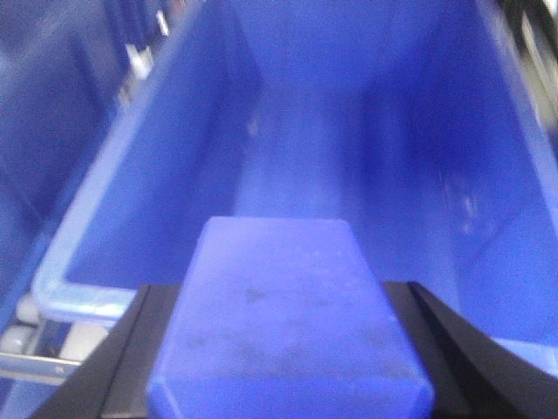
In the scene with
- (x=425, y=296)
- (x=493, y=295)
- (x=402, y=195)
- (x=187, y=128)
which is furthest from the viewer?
(x=402, y=195)

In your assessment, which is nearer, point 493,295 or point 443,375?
point 443,375

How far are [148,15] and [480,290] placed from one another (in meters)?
0.60

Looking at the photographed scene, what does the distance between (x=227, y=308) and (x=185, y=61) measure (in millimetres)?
421

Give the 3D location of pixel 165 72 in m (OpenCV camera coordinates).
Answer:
(-0.106, -0.115, 0.407)

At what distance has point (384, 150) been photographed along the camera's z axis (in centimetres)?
57.5

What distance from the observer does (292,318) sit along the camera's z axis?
77 millimetres

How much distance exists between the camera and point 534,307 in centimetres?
32.2

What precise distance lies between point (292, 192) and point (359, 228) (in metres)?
0.09

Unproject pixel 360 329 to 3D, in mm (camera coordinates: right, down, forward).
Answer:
(14, 23, 74)

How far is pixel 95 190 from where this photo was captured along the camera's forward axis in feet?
1.03

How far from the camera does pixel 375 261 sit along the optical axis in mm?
471

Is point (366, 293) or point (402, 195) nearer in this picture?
point (366, 293)

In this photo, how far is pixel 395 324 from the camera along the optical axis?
7.6cm

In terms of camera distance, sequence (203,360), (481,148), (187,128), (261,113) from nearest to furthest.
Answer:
(203,360) < (481,148) < (187,128) < (261,113)

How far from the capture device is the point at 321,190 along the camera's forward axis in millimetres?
532

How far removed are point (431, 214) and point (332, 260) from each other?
0.45 meters

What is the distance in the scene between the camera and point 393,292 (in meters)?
0.11

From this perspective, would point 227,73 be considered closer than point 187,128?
No

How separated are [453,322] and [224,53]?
1.905 feet

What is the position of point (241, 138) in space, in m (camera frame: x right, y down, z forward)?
(-0.050, -0.076, 0.584)

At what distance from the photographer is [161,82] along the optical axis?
0.40 m

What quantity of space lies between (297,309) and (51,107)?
0.47 meters
